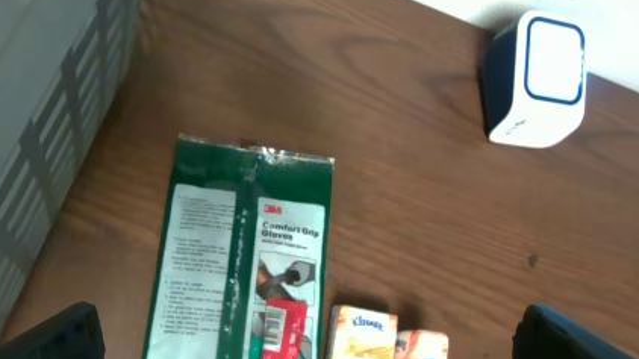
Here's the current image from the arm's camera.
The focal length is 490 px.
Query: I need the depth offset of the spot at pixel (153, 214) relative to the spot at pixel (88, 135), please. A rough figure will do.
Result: ~2 inches
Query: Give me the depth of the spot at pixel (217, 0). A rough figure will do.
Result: ~19 inches
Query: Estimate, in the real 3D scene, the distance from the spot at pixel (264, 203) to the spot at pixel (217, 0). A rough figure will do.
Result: ~8 inches
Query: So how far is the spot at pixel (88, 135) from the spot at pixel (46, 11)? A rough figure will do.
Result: ~5 inches
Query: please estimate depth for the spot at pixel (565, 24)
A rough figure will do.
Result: ~20 inches
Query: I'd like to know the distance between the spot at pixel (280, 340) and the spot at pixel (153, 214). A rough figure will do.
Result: ~6 inches
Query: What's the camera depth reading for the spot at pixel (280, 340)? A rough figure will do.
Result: ~15 inches
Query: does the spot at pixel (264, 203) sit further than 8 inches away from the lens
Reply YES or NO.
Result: YES
